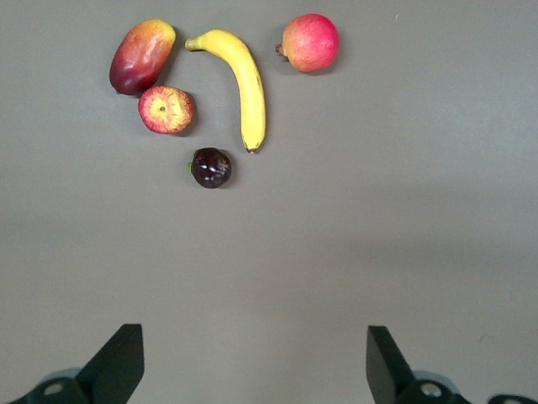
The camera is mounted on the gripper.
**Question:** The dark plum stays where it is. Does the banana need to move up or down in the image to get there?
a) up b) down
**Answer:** b

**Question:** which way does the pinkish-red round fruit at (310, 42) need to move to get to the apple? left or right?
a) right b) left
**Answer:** b

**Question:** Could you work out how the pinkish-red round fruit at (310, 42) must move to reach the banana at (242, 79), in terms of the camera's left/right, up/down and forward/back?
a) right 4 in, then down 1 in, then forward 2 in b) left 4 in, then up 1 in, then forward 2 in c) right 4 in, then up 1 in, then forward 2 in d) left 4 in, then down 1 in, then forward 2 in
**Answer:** d

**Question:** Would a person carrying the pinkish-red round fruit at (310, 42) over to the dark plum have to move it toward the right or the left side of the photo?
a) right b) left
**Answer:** b

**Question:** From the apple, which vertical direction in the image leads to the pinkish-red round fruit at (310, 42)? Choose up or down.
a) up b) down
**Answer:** a

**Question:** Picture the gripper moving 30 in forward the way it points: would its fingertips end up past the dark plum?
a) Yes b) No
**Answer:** a

